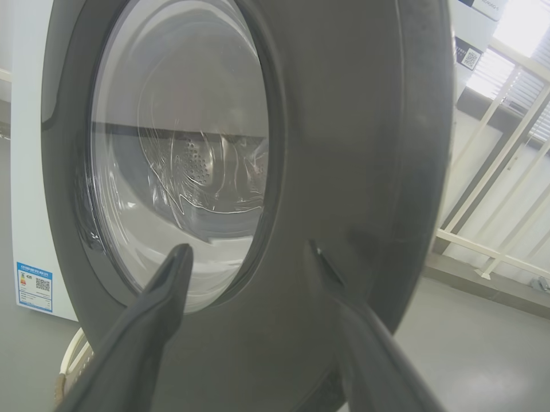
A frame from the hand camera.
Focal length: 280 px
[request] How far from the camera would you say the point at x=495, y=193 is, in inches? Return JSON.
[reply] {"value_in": 60.2}
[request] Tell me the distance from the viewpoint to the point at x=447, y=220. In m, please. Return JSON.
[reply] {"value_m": 1.561}
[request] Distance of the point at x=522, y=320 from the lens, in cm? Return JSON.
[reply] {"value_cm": 150.9}
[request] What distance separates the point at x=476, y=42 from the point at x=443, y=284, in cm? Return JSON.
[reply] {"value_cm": 145.0}
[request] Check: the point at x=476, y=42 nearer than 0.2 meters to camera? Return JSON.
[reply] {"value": false}
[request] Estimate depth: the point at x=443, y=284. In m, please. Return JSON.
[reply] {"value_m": 1.522}
